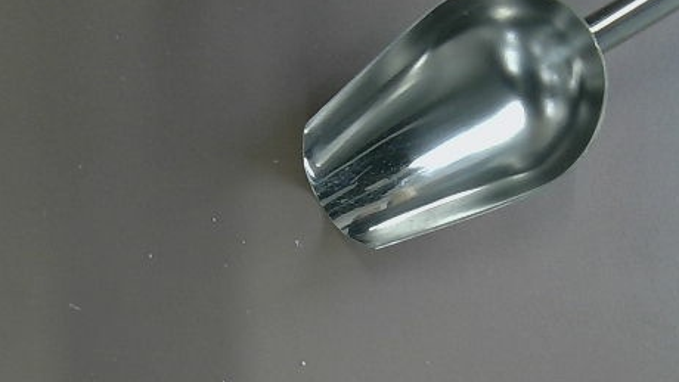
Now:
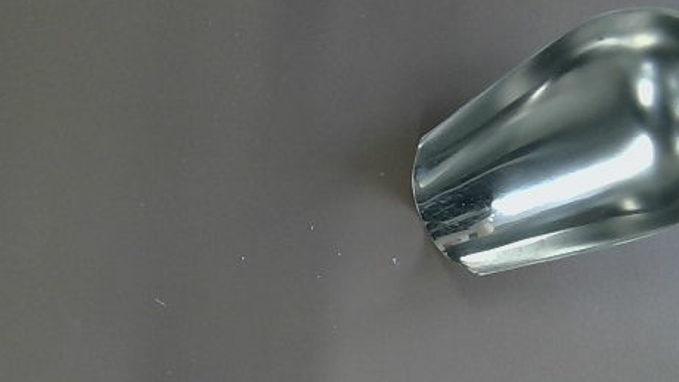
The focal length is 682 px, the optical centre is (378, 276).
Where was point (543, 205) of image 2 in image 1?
[429, 176]
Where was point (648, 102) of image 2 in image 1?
[516, 69]
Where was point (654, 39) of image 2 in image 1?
[513, 10]
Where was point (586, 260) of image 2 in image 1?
[475, 224]
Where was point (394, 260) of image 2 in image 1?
[297, 242]
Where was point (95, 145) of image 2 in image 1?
out of view
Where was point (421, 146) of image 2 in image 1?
[307, 131]
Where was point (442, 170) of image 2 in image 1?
[335, 147]
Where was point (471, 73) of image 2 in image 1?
[351, 54]
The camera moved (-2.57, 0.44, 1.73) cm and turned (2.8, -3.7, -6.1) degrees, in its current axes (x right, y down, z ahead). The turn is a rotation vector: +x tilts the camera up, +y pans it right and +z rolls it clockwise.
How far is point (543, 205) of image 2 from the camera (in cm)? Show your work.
Match in image 1: (429, 176)
Lens distortion: small
Corrected for the turn = (429, 176) rotated by (-2.8, 3.7, 6.1) degrees = (482, 217)
Parallax in x = 482 - 543 = -61 px
Pixels from centre = 482 - 378 = 104 px
Depth = (focal length · move right - pixels from centre · move ahead) / parallax = (682 · (-2.57) - 104 · 1.73) / (-61) = (-1752.74 - 179.92) / (-61) = -1932.66 / (-61) = 31.7 cm
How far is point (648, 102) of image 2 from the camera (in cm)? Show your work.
Match in image 1: (516, 69)
Lens distortion: small
Corrected for the turn = (516, 69) rotated by (-2.8, 3.7, 6.1) degrees = (580, 120)
Parallax in x = 580 - 648 = -68 px
Pixels from centre = 580 - 378 = 202 px
Depth = (focal length · move right - pixels from centre · move ahead) / parallax = (682 · (-2.57) - 202 · 1.73) / (-68) = (-1752.74 - 349.46) / (-68) = -2102.2 / (-68) = 30.9 cm
